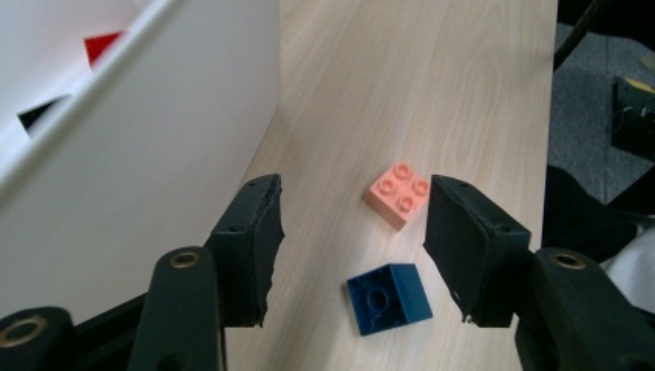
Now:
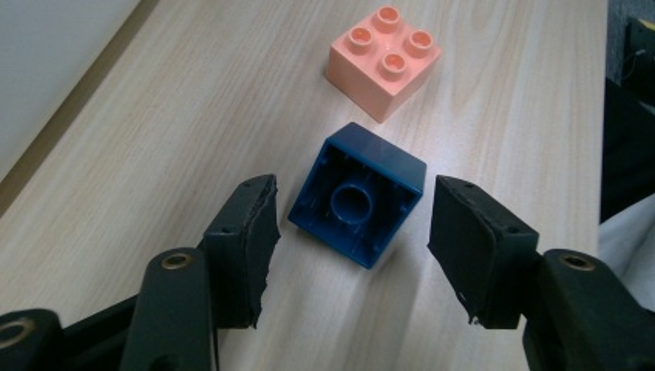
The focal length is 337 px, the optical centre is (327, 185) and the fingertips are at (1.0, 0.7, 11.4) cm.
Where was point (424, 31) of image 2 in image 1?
[424, 181]
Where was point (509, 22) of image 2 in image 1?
[480, 157]
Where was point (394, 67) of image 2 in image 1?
[407, 203]
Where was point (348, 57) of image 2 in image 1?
[379, 196]
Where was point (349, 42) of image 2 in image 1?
[380, 189]
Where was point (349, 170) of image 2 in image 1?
[377, 279]
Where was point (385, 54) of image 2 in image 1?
[401, 196]
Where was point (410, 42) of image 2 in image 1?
[416, 187]
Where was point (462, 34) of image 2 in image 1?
[449, 167]
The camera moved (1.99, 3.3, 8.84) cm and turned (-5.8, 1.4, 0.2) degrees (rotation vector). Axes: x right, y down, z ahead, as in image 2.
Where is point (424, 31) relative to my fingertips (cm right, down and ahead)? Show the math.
In image 1: (424, 181)
Lens distortion: small
With the camera's turn undone = (424, 181) rotated by (5.8, -1.4, -0.2) degrees = (416, 147)
Parallax in y = 147 - 31 = 116 px
Pixels from centre = 147 - 185 = -38 px
Depth = (focal length × move down - pixels from centre × move ahead) / parallax = (337 × 3.3 - (-38) × 8.84) / 116 = (1112.1 - (-335.92)) / 116 = 1448.02 / 116 = 12.5 cm
Right of the camera = (x - centre x) × depth / focal length = (424 - 327) × 12.5 / 337 = 3.6 cm
Down from the camera = (y - centre y) × depth / focal length = (31 - 185) × 12.5 / 337 = -5.7 cm
From the fingertips = (right, down, depth) - fingertips = (3.6, -5.7, 12.5) - (1.0, 0.7, 11.4) = (2.6, -6.4, 1.1) cm
Between the fingers? no
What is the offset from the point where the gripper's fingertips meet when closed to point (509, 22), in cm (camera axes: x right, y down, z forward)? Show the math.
In image 1: (480, 157)
Lens distortion: small
With the camera's turn undone = (480, 157) rotated by (5.8, -1.4, -0.2) degrees = (472, 122)
Parallax in y = 122 - 22 = 100 px
Pixels from centre = 122 - 185 = -63 px
Depth = (focal length × move down - pixels from centre × move ahead) / parallax = (337 × 3.3 - (-63) × 8.84) / 100 = (1112.1 - (-556.92)) / 100 = 1669.02 / 100 = 16.7 cm
Right of the camera = (x - centre x) × depth / focal length = (509 - 327) × 16.7 / 337 = 9.0 cm
Down from the camera = (y - centre y) × depth / focal length = (22 - 185) × 16.7 / 337 = -8.1 cm
From the fingertips = (right, down, depth) - fingertips = (9.0, -8.1, 16.7) - (1.0, 0.7, 11.4) = (8.0, -8.8, 5.3) cm
Between the fingers? no
